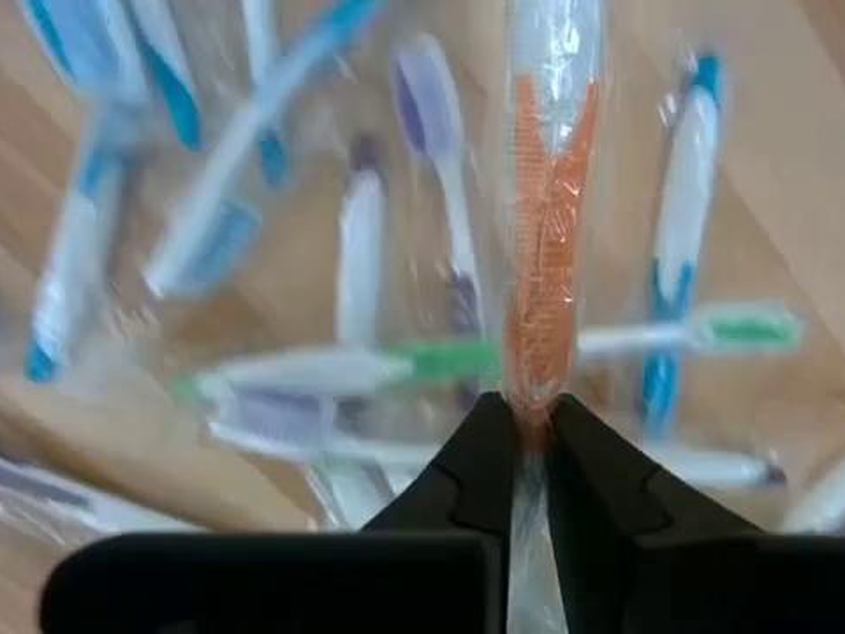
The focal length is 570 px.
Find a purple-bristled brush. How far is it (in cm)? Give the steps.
Pixel: (428, 106)
Opposite edges: (412, 41), (482, 323)
Size in pixels = √((482 - 412)² + (323 - 41)²) = 291 px
Actual size ≈ 8.2 cm
Distance = focal length · actual size / size in pixels = 570 · 8.2 / 291 = 16.1 cm
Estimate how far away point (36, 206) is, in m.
0.158
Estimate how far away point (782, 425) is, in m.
0.200
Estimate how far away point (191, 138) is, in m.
0.151
